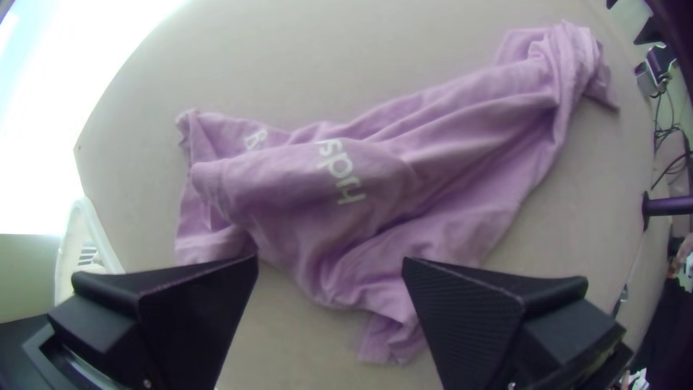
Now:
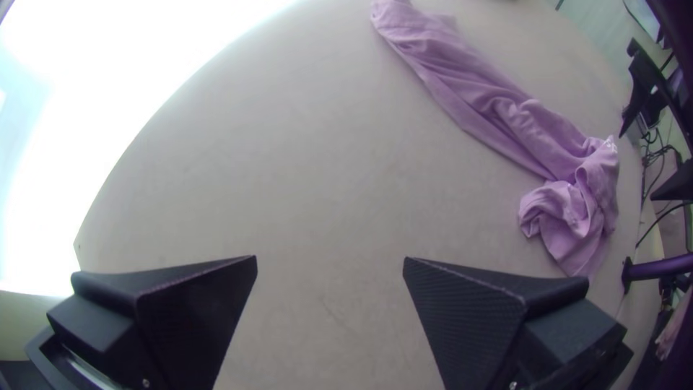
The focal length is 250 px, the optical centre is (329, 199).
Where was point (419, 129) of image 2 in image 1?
[454, 8]
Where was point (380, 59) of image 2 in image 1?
out of view
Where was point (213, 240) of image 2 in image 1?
[242, 85]
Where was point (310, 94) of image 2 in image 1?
out of view
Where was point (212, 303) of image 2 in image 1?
on the gripper
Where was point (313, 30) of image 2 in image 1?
out of view
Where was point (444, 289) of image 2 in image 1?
on the gripper
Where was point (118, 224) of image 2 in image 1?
[127, 103]
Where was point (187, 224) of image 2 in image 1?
[212, 77]
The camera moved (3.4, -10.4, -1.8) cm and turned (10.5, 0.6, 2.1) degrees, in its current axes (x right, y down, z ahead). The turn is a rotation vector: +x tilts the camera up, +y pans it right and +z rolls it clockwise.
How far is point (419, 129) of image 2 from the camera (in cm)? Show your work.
Match in image 1: (454, 8)
Lens distortion: too large to triangulate
Estimated depth ≈ 24.1 cm
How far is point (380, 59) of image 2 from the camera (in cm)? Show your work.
Match in image 1: out of view, so can't triangulate
Estimated depth ≈ 27.0 cm
